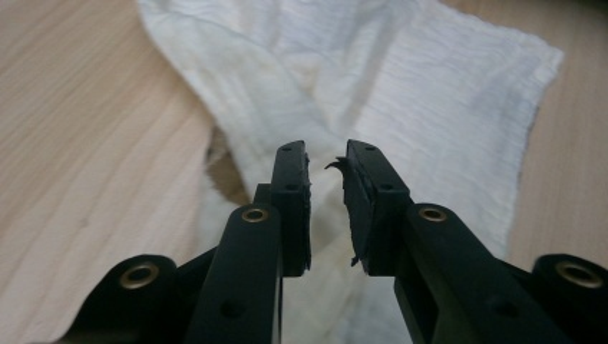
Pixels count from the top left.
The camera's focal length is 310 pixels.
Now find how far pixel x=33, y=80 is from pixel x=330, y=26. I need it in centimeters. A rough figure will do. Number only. 18
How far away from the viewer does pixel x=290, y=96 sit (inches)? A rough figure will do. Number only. 7
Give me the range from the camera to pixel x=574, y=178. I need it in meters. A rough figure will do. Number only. 0.17
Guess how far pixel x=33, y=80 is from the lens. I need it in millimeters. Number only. 171
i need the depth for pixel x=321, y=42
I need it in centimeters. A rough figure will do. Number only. 20
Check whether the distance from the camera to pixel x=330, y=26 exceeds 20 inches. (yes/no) no
